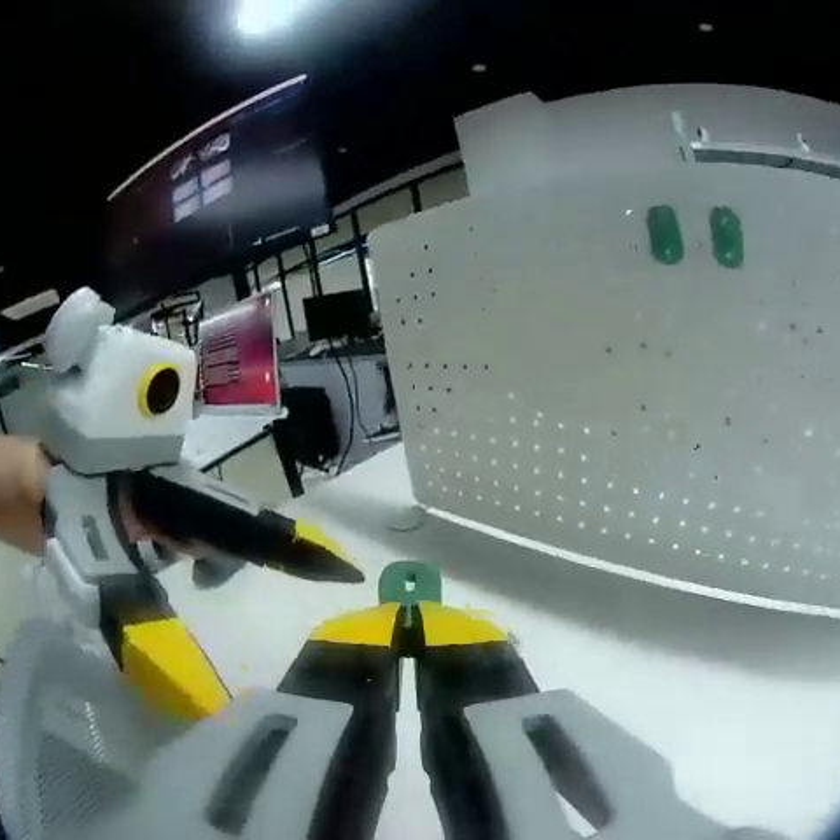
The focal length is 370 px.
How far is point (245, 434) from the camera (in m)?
0.634
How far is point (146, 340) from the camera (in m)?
0.127
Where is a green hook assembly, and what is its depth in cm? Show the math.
Position in the image: (412, 585)
Endpoints: (378, 583), (440, 583)
Size in the image = 440 - 378 = 62 px
True size ≈ 2.4 cm
Depth = focal length * true size / size in the image = 370 * 2.4 / 62 = 14.3 cm
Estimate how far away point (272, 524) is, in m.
0.193
